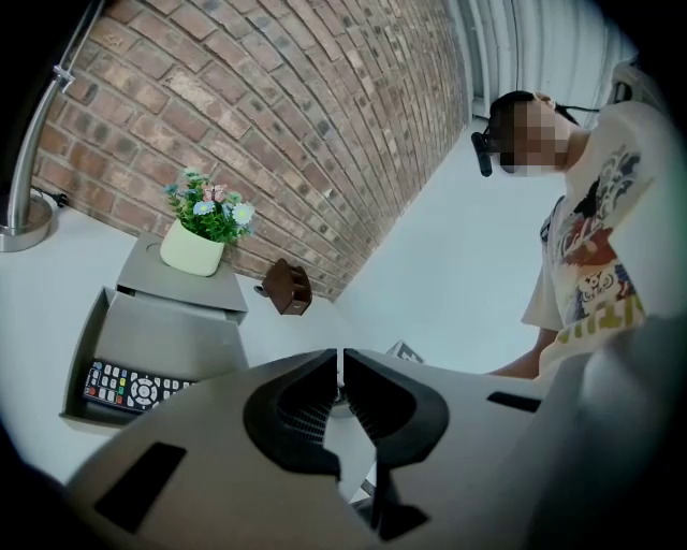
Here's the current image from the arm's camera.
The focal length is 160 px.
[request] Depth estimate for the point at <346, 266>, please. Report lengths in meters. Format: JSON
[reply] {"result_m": 0.881}
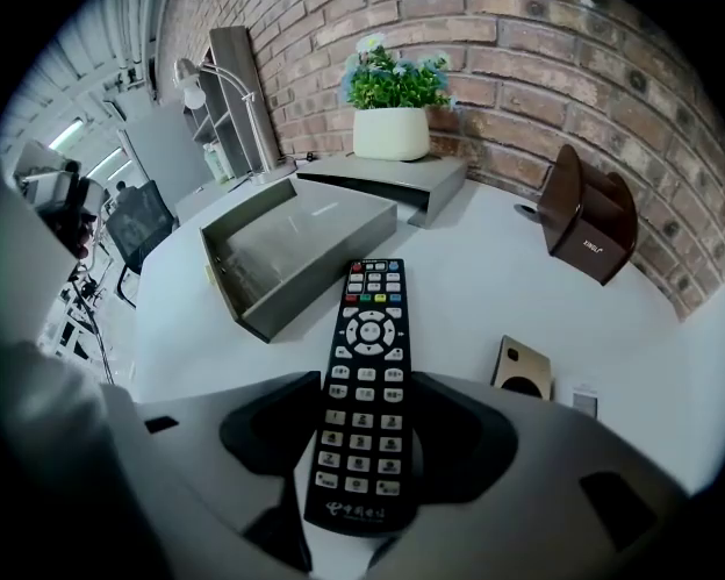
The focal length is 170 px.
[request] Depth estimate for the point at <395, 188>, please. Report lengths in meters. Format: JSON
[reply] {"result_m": 0.209}
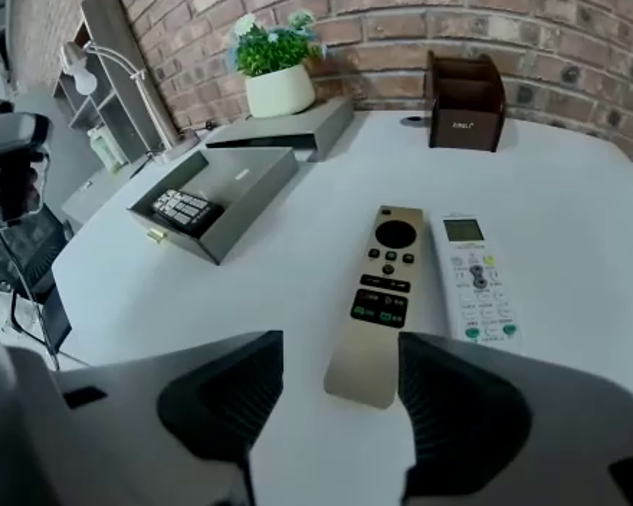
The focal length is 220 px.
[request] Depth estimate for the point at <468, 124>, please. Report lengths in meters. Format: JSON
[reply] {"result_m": 0.223}
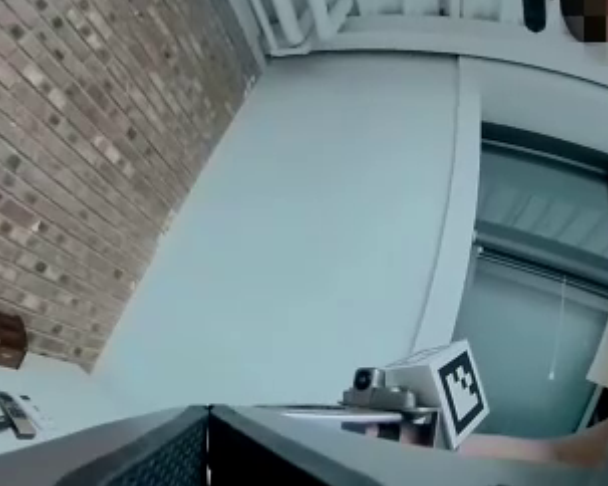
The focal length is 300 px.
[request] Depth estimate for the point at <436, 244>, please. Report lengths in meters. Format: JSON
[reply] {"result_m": 1.063}
